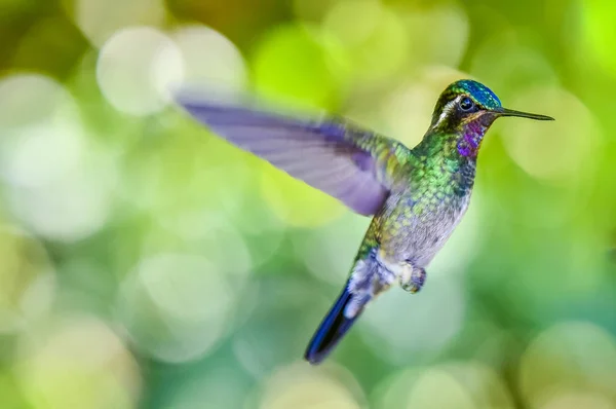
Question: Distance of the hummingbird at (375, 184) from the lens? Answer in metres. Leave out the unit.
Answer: 0.305

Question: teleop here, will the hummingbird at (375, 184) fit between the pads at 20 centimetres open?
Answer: Yes.

